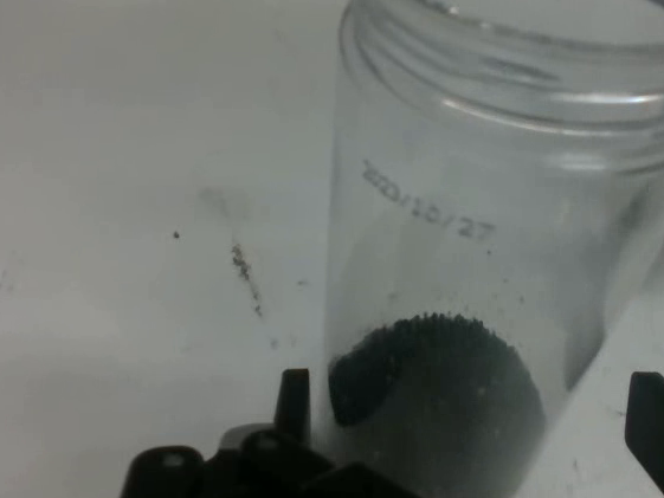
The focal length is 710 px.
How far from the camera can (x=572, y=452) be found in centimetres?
24.6

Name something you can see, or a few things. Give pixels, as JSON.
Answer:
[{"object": "jar", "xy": [488, 215]}]

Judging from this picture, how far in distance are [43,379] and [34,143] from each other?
13.6 centimetres

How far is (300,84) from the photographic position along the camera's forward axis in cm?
39.0

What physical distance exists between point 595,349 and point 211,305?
15.0 cm

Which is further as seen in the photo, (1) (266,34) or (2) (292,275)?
(1) (266,34)

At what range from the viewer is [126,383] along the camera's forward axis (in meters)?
0.258

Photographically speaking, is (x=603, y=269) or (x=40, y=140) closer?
(x=603, y=269)

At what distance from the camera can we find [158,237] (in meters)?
0.308

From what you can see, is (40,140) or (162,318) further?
(40,140)

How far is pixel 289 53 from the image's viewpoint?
16.16 inches

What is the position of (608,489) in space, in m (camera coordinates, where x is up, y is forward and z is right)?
(-0.080, 0.238, 0.092)

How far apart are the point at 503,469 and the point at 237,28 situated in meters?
0.298

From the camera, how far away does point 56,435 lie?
0.243 metres

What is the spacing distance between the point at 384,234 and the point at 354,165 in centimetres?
5.1

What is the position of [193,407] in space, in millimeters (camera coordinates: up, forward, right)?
(-56, 252, -49)

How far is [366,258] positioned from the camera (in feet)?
0.979

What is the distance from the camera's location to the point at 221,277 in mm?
294
